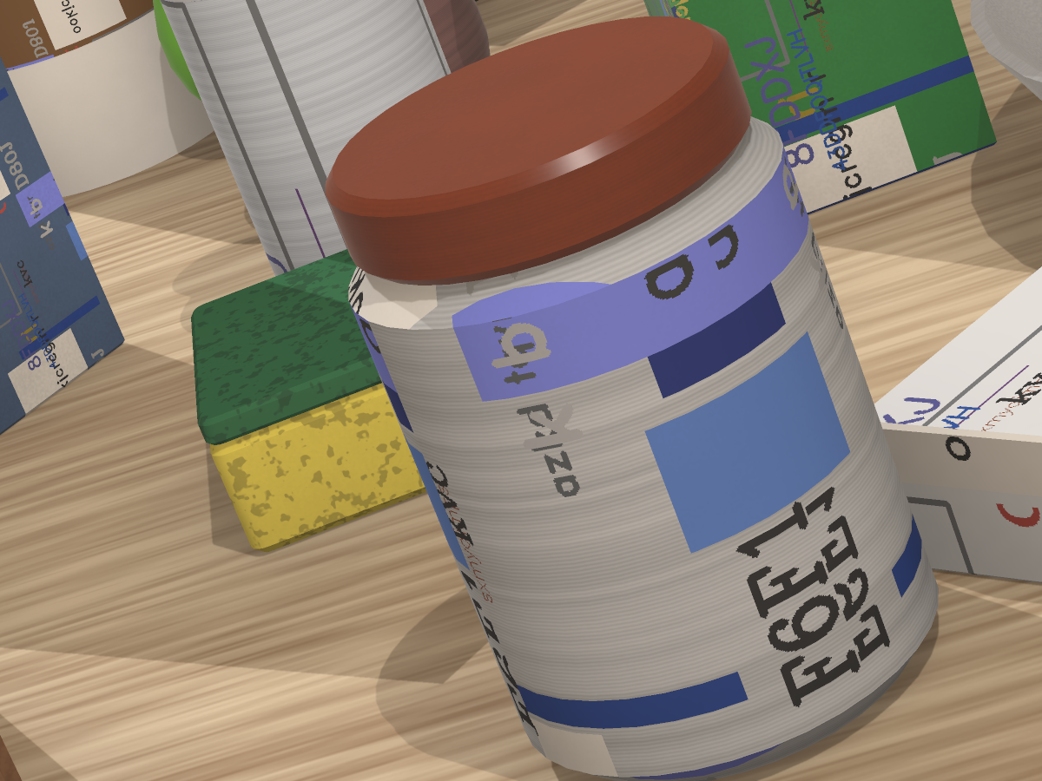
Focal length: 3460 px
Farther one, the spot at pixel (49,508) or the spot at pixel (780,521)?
The spot at pixel (49,508)
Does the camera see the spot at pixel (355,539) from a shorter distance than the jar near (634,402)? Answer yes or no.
No
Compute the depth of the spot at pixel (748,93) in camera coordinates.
758 millimeters
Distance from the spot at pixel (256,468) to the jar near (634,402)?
186 millimeters
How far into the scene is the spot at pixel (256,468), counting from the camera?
698 millimeters
